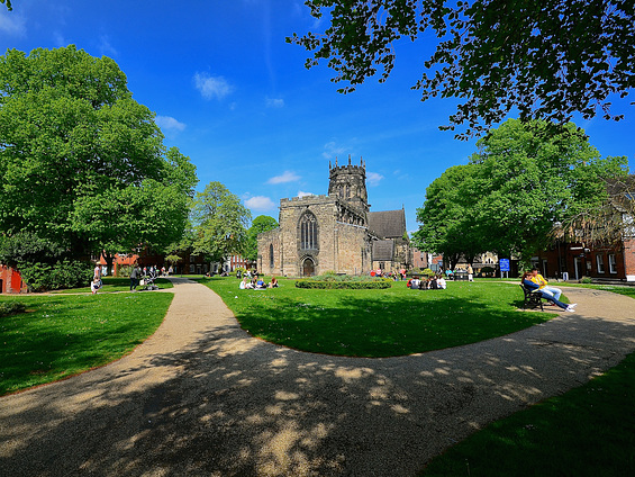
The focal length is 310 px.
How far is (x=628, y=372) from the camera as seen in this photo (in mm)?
5267

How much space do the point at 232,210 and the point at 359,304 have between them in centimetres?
3532

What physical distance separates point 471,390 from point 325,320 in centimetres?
604

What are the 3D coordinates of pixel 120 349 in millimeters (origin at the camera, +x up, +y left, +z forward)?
(-2590, 4604, 7213)

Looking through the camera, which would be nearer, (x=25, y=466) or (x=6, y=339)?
(x=25, y=466)

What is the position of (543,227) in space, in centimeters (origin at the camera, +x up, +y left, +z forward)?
(85, -1817, 2596)

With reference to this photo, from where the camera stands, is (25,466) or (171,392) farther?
(171,392)

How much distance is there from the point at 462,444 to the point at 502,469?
0.48 metres

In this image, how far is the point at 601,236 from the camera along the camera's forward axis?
15.8m

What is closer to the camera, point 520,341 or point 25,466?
point 25,466

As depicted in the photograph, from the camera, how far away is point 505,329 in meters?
8.82

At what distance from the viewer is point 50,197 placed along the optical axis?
2039cm

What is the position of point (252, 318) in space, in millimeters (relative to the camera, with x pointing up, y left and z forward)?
(-2751, 2241, 10691)

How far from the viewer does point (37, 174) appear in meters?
19.5

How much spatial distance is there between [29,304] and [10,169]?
380 inches

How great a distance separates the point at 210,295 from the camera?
61.2 ft

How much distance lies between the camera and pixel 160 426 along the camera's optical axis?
3.81 m

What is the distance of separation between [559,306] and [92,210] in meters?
25.0

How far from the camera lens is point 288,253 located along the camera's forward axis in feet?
151

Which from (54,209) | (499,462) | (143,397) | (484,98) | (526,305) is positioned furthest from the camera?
(54,209)

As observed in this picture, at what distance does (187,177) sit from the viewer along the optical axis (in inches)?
1087

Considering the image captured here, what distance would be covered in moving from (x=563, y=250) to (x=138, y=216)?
4180 cm

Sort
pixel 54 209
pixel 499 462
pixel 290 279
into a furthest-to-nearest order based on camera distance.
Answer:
1. pixel 290 279
2. pixel 54 209
3. pixel 499 462
